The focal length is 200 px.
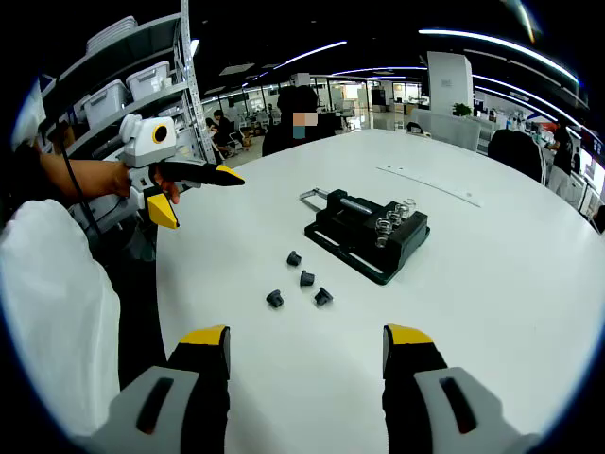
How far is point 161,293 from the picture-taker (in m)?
0.243

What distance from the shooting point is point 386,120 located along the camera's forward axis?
448.1 centimetres

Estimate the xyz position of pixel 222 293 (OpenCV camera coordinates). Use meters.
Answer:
(-0.108, 0.078, 0.235)

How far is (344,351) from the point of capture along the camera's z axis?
16.0 centimetres

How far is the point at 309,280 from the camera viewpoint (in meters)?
0.225

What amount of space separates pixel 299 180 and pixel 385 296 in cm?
37.0

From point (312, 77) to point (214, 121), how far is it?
3104mm

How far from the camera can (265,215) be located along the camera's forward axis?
37.7 cm

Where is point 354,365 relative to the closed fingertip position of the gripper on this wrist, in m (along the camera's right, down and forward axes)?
(0.040, 0.056, 0.021)

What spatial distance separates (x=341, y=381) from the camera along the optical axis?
136mm

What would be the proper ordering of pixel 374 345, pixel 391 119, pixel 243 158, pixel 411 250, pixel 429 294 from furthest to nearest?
1. pixel 391 119
2. pixel 243 158
3. pixel 411 250
4. pixel 429 294
5. pixel 374 345

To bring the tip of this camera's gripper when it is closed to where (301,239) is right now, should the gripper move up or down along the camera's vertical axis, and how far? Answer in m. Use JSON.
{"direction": "up", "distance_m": 0.053}

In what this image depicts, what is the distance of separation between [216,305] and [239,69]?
5810 mm

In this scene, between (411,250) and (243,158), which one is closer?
(411,250)

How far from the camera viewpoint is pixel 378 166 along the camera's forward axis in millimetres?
503

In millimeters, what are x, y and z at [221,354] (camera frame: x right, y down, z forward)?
(-39, 56, 74)

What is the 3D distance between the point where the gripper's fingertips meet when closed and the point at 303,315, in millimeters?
78

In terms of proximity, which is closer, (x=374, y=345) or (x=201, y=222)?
(x=374, y=345)

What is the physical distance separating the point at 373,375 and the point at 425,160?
24.79 inches

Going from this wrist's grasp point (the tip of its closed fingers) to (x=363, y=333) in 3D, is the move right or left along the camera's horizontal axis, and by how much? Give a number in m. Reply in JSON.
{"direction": "right", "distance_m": 0.052}

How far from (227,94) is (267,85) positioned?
1.229 m

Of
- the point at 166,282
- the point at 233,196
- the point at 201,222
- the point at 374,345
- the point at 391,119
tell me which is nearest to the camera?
the point at 374,345

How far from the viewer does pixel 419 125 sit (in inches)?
32.51

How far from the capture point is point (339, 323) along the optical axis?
18.5cm

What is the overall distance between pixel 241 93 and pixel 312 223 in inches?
242.95

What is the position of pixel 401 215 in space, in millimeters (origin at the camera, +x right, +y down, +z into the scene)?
(121, -24, 232)

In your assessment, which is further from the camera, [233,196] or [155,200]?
[233,196]
